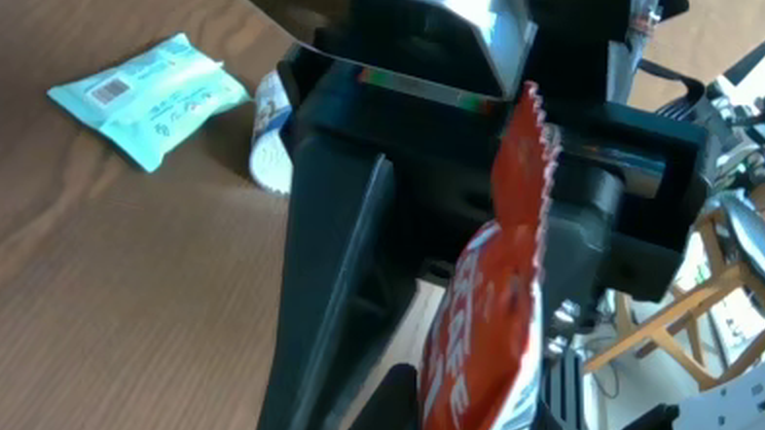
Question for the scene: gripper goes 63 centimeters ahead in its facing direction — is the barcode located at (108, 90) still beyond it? nope
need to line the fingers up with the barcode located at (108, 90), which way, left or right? Should be left.
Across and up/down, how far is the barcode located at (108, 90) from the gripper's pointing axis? Move the gripper 25.1 centimeters to the left and 7.0 centimeters down.
